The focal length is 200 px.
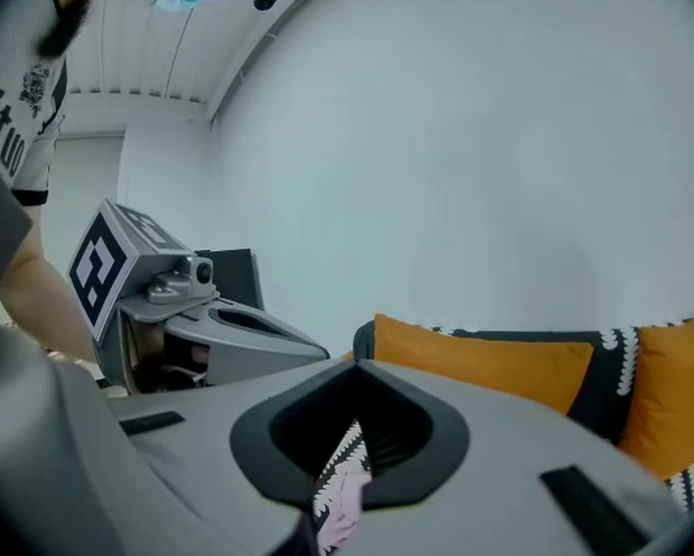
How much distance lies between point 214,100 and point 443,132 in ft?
8.151

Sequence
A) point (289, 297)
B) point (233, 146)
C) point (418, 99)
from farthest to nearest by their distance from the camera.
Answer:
point (233, 146) > point (289, 297) > point (418, 99)

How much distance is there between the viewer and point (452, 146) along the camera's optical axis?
46.5 centimetres

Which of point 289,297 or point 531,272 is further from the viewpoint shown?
point 289,297

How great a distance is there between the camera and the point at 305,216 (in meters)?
0.969

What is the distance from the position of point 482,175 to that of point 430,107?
0.295 m

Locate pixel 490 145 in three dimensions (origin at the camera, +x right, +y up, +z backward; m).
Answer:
(0.395, 0.359, -0.392)

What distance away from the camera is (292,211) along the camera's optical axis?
1032mm

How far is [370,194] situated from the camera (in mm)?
696

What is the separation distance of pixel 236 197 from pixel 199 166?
96.1cm

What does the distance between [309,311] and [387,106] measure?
1.034 metres

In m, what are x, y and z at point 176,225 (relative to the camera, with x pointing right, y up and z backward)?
(-1.812, 0.499, -1.683)

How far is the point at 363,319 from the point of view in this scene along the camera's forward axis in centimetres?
83.3

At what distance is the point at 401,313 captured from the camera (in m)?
0.707

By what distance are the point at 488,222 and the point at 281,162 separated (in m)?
1.119

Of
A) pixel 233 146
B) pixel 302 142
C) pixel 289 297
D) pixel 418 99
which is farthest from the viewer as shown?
pixel 233 146

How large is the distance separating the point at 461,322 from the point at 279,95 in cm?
163.0

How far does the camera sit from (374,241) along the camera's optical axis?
0.730 meters

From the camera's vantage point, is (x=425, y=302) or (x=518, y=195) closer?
(x=518, y=195)

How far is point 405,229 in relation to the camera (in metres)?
0.636

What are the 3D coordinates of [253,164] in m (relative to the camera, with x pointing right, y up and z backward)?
(-0.718, 0.833, -1.266)

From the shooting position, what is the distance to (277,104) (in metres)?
0.985

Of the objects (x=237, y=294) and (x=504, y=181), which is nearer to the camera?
(x=504, y=181)
